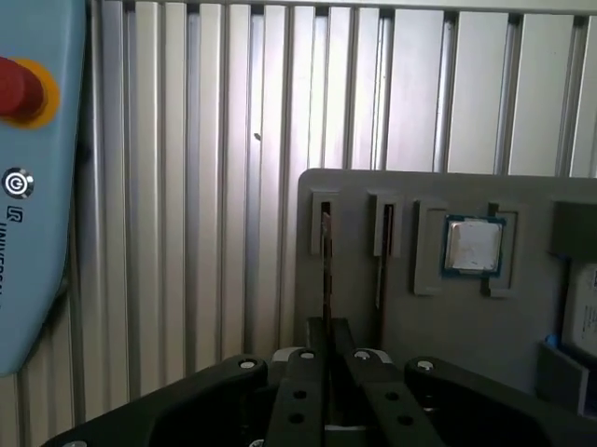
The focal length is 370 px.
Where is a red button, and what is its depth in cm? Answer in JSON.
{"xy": [17, 90], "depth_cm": 18.0}
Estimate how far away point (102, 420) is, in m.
0.08
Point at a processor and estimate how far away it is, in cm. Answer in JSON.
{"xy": [474, 247], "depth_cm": 21.7}
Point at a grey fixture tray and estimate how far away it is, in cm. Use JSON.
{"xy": [485, 326], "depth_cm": 23.3}
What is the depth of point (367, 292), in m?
0.23
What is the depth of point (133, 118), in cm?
23.1
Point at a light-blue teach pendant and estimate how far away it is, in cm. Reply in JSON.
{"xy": [38, 233], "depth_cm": 20.7}
